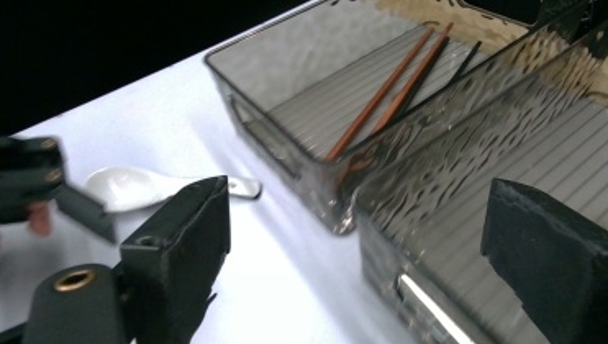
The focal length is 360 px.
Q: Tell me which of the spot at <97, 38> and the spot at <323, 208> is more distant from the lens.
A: The spot at <97, 38>
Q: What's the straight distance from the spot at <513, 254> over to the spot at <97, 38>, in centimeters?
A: 56.2 centimetres
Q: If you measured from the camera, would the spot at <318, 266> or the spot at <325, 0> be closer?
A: The spot at <318, 266>
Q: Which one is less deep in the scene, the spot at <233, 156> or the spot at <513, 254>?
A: The spot at <513, 254>
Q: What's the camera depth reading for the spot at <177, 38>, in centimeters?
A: 54.6 centimetres
